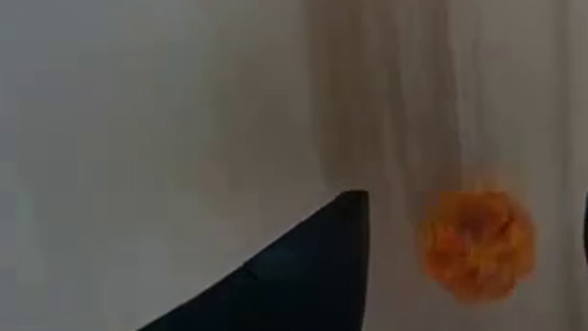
Can you tell how far the point at x=294, y=40 is from the camera? Reply in plain English.
The depth is 4.6 inches.
How far apart, point to point, are the point at x=386, y=199 and the point at x=294, y=40? Reply in plain English.
Somewhere around 1.4 inches.
How far apart are the point at x=379, y=137 and the point at x=118, y=165 in real space, point to point? Reply in plain English.
About 1.9 inches apart.
